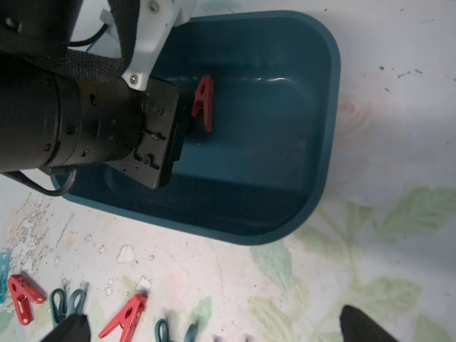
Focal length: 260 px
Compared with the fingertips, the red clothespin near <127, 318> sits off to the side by 7 cm left.
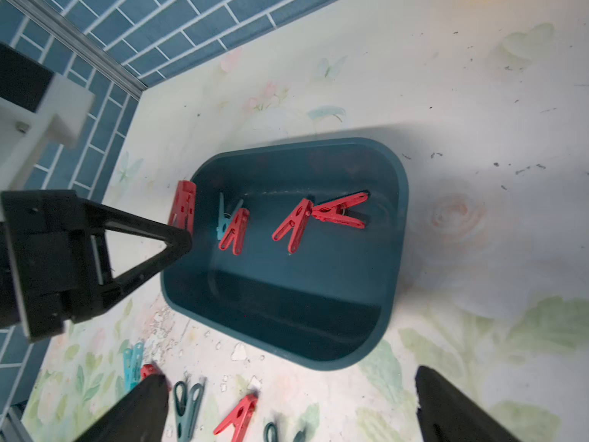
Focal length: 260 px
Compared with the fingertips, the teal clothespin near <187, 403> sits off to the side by 11 cm left.
